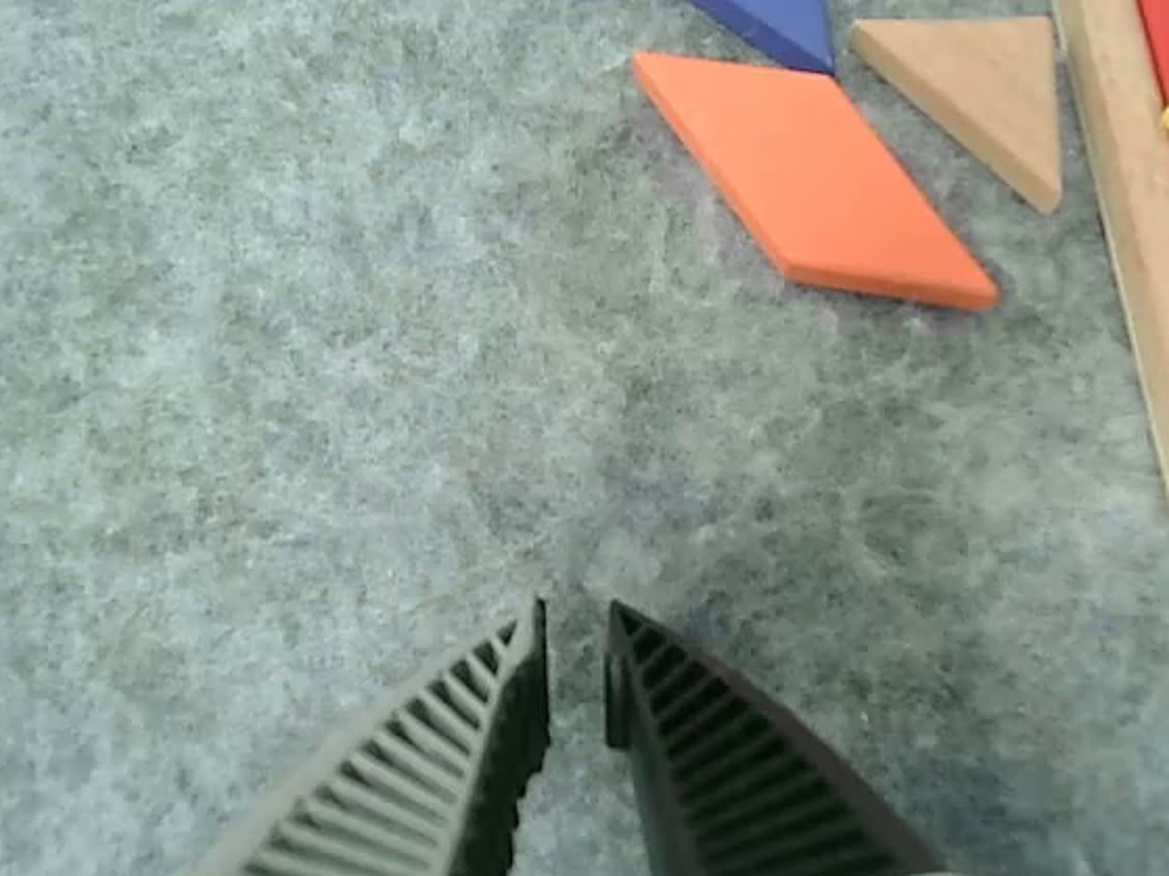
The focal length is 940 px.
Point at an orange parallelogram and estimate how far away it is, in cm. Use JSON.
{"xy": [816, 176], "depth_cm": 15.4}
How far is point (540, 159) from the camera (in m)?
0.165
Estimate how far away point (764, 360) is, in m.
0.154
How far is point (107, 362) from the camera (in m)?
0.162
